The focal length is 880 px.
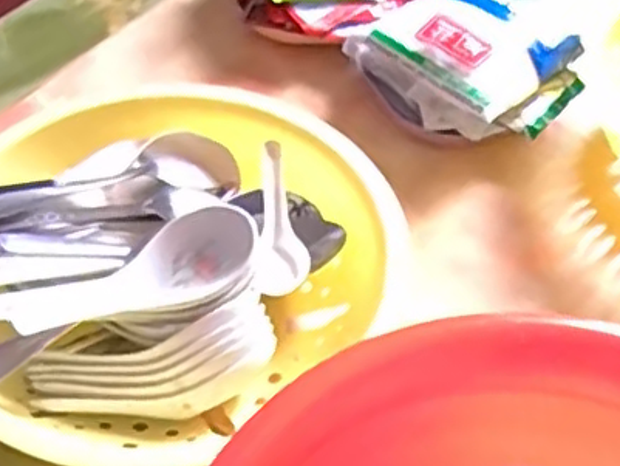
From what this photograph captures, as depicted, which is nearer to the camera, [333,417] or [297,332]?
[333,417]

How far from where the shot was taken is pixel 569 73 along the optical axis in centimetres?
61.2

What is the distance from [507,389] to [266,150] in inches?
8.28

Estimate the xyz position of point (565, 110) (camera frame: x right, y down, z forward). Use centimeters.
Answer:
(16.9, -8.1, 60.2)

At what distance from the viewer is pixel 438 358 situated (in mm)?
394

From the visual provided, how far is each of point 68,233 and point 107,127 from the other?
91mm

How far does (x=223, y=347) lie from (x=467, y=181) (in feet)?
0.741

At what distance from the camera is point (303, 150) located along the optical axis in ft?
1.749

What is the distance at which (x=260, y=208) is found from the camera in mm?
514

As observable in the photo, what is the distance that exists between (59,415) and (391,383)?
0.568ft

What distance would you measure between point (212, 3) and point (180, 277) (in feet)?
1.089

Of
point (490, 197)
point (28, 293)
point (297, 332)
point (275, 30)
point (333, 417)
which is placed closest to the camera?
point (333, 417)

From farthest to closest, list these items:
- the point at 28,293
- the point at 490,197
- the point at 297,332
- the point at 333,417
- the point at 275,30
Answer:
the point at 275,30 → the point at 490,197 → the point at 297,332 → the point at 28,293 → the point at 333,417

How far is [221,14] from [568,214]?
1.030 feet

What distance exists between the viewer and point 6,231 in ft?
1.466

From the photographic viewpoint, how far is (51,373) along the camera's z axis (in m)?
0.445

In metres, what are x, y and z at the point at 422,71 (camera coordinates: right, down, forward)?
(0.073, -0.105, 0.589)

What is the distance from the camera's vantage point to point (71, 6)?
70.4cm

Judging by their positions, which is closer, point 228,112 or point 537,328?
point 537,328

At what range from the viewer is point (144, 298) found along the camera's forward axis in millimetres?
442

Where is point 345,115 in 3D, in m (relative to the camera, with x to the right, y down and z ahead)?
(0.024, -0.082, 0.626)

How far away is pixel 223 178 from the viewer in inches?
20.83
